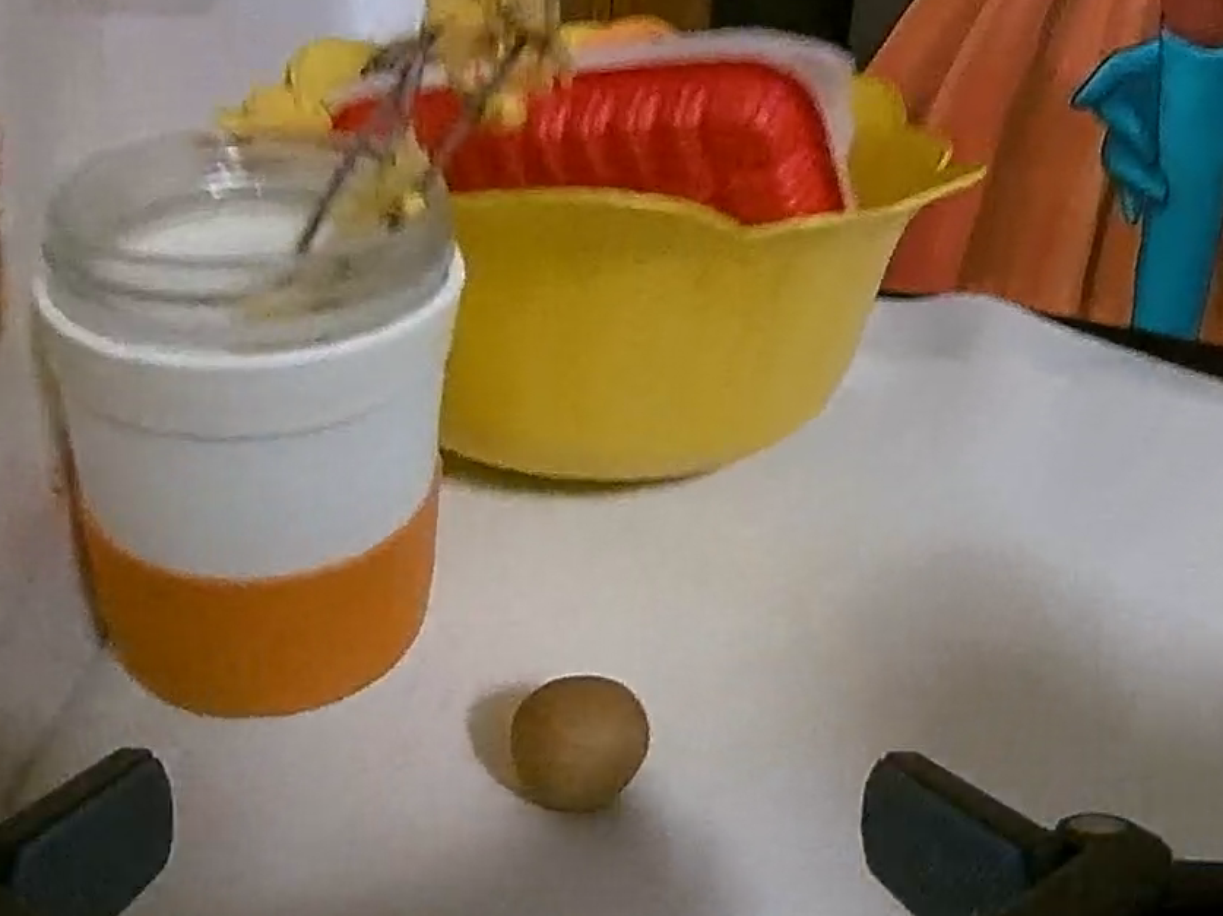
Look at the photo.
3D dist the small brown fruit at (576,739) to the yellow bowl at (633,338): 98 millimeters.
the yellow bowl at (633,338) or the small brown fruit at (576,739) farther away: The yellow bowl.
the small brown fruit at (576,739) grasp width: 28 millimeters.
